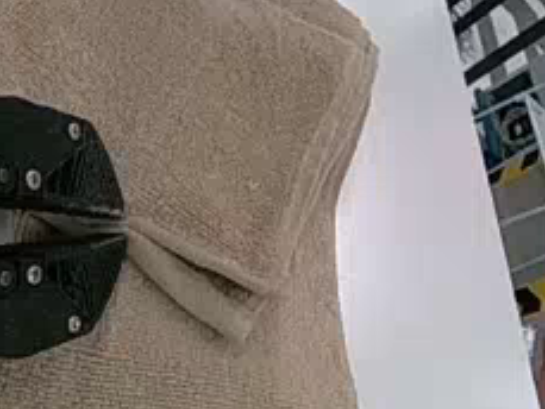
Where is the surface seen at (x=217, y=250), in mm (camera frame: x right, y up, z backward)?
(-24, -21, -229)

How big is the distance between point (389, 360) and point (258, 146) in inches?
5.71

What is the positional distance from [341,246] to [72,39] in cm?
18.2

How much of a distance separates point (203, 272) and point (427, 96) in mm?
356

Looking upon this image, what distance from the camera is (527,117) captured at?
2437mm

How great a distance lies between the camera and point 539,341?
1.920 meters

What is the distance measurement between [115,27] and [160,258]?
113mm

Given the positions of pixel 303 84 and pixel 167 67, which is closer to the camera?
pixel 167 67

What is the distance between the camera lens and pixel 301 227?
0.880 ft

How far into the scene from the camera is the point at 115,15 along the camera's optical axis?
0.813ft

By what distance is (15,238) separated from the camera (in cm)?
18.7

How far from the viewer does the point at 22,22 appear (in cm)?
21.8

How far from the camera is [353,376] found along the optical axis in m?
0.272

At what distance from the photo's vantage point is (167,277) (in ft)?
0.695

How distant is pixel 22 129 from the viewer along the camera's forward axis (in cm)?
15.1

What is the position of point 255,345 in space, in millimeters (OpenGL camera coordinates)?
(-7, -62, -225)

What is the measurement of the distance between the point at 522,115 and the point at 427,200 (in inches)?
93.16

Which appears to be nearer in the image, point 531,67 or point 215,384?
point 215,384

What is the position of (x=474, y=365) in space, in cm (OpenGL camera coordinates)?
(14.1, -11.2, -34.9)

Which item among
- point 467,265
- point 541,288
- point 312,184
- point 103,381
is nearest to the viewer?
point 103,381

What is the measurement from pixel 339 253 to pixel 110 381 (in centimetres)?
16.5

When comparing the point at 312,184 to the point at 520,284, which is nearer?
the point at 312,184

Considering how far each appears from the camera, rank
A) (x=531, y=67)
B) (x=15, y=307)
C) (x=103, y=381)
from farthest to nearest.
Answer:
(x=531, y=67) > (x=103, y=381) > (x=15, y=307)
